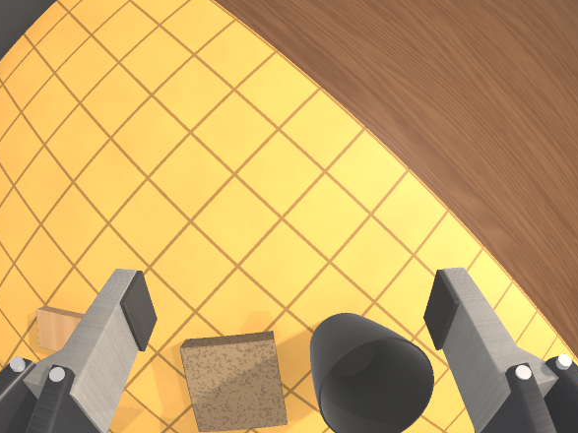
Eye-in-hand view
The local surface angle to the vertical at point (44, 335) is 90°.
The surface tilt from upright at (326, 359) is 2°.
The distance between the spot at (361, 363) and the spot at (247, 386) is 8.5 cm.
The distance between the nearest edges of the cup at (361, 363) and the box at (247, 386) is 2.1 cm.
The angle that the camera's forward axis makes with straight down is 5°.
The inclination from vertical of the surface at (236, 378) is 90°.
